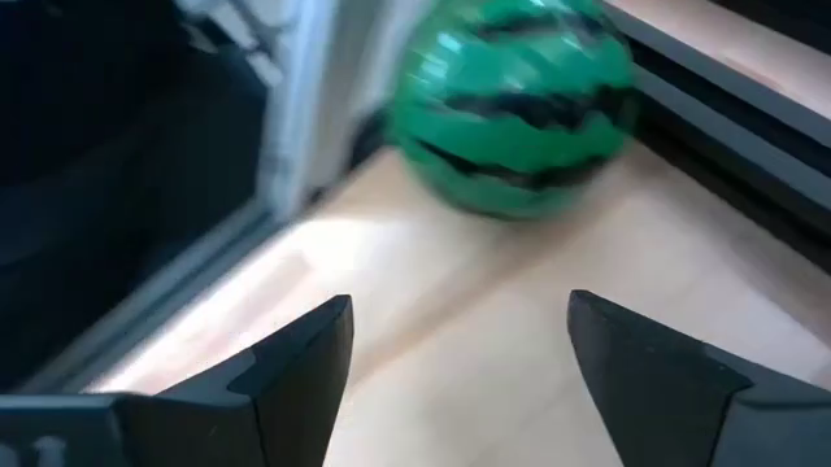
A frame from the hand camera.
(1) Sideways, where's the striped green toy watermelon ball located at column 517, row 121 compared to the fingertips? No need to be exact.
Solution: Just about 1 cm right.
